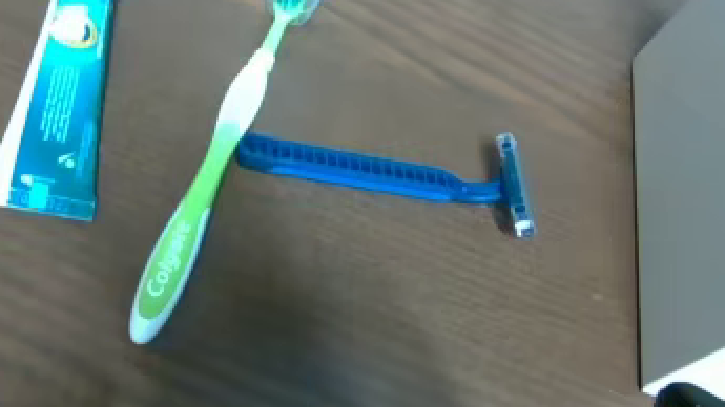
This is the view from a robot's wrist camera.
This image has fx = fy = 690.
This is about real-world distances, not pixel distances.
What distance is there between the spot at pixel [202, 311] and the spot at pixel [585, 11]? 27.7 cm.
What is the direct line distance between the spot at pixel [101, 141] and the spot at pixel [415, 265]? 12.0 cm.
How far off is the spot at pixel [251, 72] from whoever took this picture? 25.9 cm.
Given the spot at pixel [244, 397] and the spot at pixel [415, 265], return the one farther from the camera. The spot at pixel [415, 265].
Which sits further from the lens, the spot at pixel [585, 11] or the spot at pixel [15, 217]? The spot at pixel [585, 11].
